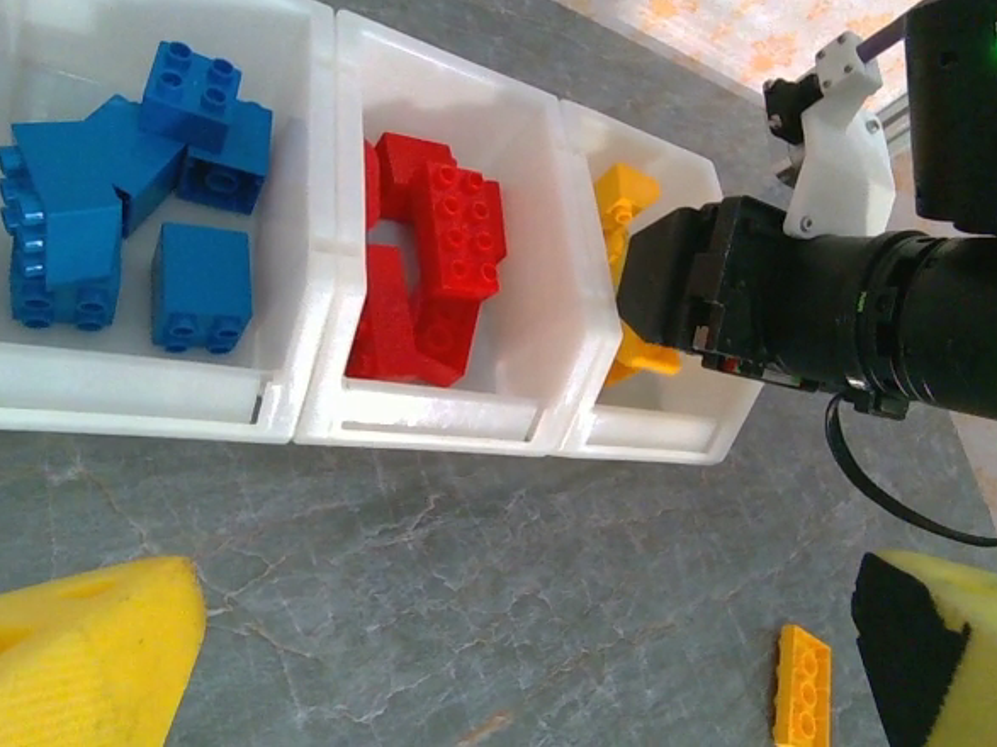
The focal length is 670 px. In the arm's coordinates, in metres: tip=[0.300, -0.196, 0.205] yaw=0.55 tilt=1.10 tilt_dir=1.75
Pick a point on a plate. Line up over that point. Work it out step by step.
Plate: pixel (802, 685)
Going straight down, the gripper lands at: (211, 672)
Gap right in the image ≈ 0.306 m
Gap up in the image ≈ 0.002 m
Image right, in the arm's axes = (cos(yaw), sin(yaw)) = (cos(0.55), sin(0.55)) = (0.853, 0.523)
Image up, in the arm's axes = (-sin(yaw), cos(yaw)) = (-0.523, 0.853)
Move = gap right × image right + gap up × image up = 0.306 × (0.853, 0.523) + 0.002 × (-0.523, 0.853) = (0.260, 0.162) m
Goal = tip + move = (0.300, -0.196) + (0.260, 0.162) = (0.560, -0.034) m
Length of the move = √(0.260² + 0.162²) = 0.306 m
Lined up before the move (within 0.02 m)? 0.306 ≥ 0.02, so no
